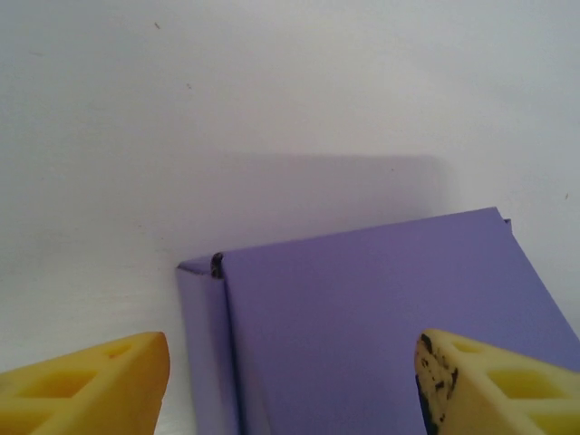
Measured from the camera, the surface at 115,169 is 0.13 m away.
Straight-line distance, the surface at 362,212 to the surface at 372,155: 0.03 m.
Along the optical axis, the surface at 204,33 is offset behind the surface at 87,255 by 0.02 m.
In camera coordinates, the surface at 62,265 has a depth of 0.12 m.
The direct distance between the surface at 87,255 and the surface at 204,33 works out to 0.10 m.
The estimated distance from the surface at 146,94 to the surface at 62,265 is 0.07 m.
